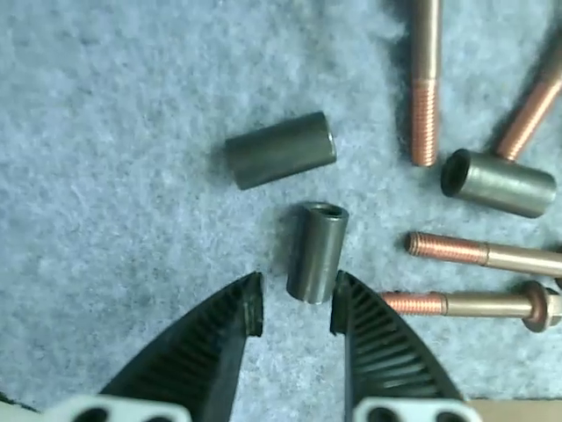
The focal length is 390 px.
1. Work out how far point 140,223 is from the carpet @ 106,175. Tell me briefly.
~2.0 cm
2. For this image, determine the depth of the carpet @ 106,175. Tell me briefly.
About 13.9 cm.
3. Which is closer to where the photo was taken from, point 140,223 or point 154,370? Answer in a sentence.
Point 154,370 sits closer.
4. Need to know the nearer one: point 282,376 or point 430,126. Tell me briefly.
Point 430,126, by the look of it.
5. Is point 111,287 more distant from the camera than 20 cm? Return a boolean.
false
